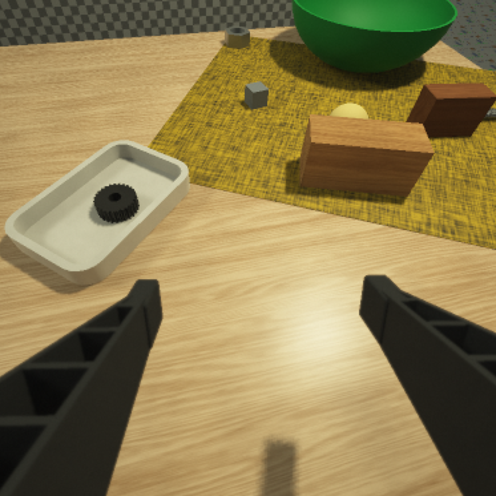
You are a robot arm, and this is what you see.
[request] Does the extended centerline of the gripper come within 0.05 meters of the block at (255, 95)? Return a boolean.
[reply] False
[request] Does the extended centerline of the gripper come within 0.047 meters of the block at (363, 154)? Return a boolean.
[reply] False
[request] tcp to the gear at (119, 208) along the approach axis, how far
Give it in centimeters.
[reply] 12.8 centimeters
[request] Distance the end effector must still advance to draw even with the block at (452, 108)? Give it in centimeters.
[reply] 22.9 centimeters
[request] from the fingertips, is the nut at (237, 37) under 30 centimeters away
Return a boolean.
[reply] False
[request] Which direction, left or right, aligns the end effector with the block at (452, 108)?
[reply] Right
